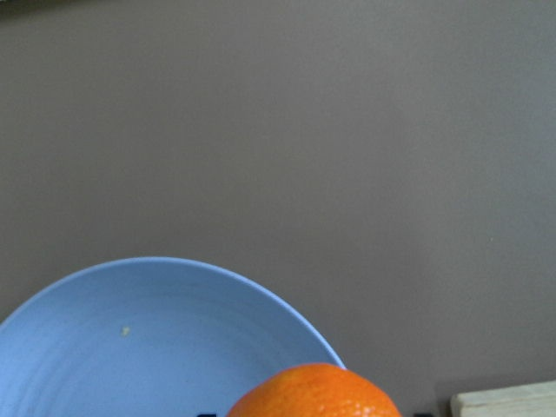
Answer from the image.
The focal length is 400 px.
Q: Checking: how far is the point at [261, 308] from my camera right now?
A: 21.2 centimeters, roughly.
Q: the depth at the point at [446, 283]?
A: 22.0 centimeters, roughly.
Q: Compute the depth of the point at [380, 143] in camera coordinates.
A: Around 23.4 centimeters.
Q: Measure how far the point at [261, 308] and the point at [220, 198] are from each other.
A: The distance is about 7.0 centimeters.
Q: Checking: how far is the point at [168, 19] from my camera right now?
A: Somewhere near 26.0 centimeters.
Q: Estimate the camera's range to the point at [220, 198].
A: Approximately 24.0 centimeters.
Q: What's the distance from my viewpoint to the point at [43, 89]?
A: It's 26.3 centimeters away.
